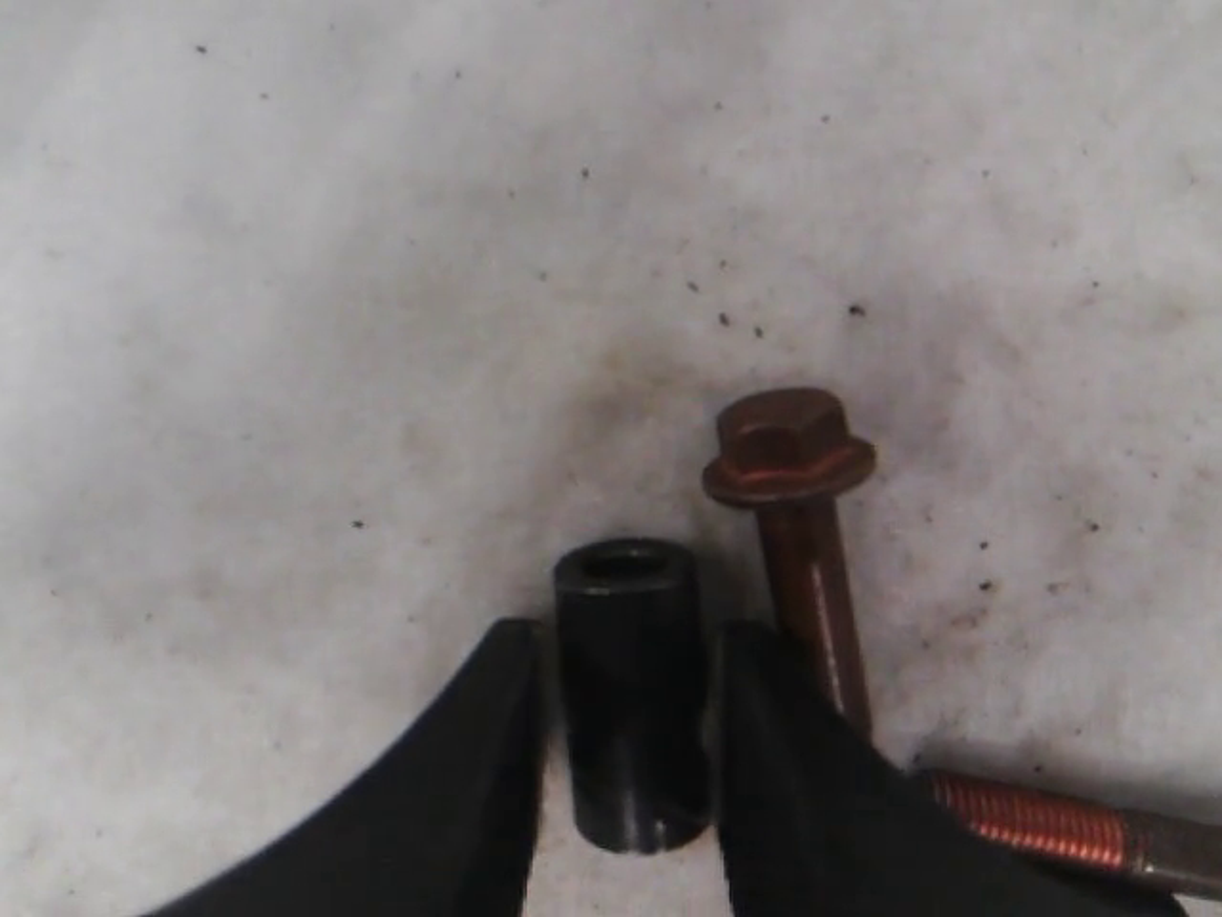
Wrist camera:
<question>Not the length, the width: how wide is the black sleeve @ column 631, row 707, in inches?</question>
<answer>0.7</answer>
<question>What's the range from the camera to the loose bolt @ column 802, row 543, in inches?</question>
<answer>4.4</answer>
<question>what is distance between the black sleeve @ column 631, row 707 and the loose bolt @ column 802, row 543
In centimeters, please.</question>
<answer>2.8</answer>
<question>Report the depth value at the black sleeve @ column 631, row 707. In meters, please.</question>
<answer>0.109</answer>
